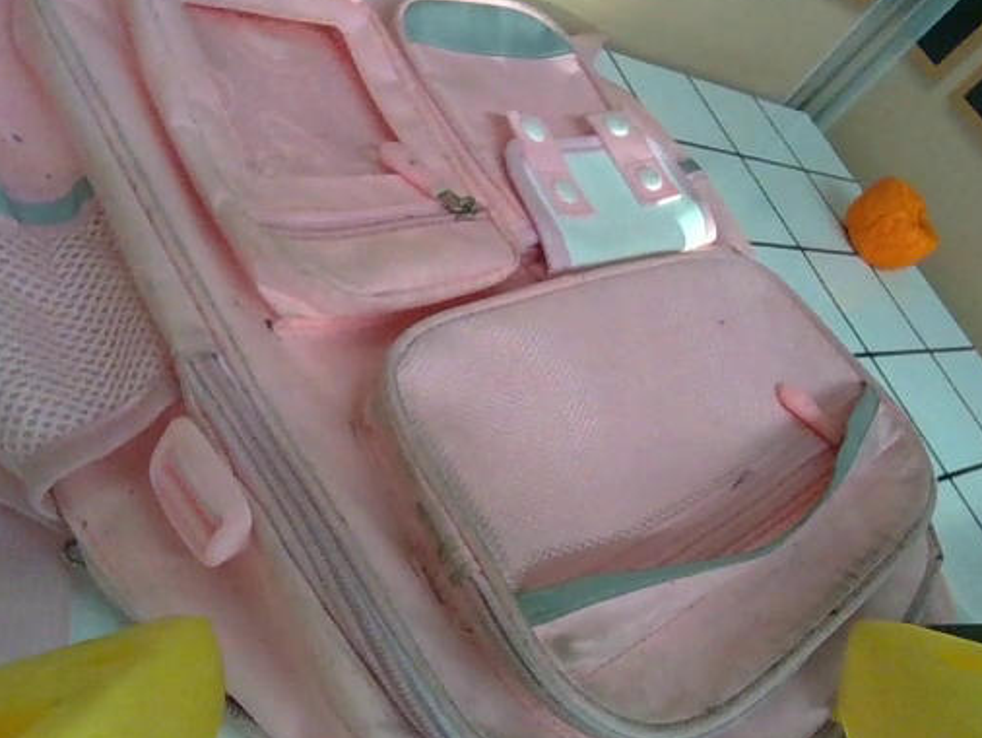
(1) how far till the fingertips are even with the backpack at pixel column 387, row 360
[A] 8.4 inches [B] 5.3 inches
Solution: B
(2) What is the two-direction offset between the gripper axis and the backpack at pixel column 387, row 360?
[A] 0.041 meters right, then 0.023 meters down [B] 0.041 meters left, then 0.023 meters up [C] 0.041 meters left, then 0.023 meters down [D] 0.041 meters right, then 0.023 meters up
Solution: C
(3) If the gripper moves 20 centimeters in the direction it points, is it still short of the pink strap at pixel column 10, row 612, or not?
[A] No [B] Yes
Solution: A
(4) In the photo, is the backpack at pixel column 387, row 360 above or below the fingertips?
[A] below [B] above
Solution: B
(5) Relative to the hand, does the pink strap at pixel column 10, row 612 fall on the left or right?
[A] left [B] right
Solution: A
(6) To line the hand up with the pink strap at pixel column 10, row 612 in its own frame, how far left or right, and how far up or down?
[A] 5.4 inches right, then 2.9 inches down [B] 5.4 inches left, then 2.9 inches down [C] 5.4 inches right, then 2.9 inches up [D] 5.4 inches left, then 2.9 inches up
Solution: B
